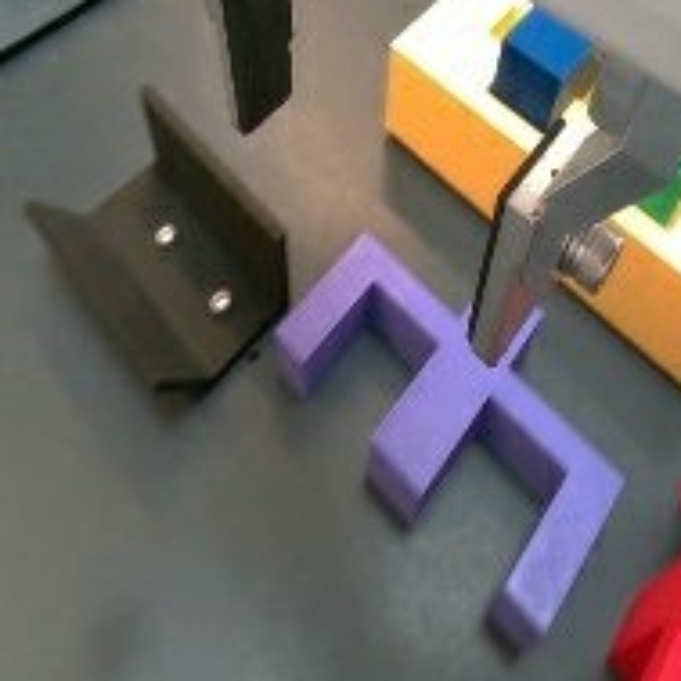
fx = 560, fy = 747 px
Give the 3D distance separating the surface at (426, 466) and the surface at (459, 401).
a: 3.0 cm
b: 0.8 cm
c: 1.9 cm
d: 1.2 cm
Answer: a
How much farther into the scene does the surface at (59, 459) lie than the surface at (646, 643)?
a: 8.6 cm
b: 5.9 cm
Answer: b
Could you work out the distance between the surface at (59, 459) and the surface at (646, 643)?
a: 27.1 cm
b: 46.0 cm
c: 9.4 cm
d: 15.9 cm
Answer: a
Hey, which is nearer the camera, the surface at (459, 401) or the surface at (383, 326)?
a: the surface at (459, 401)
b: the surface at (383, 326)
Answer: a
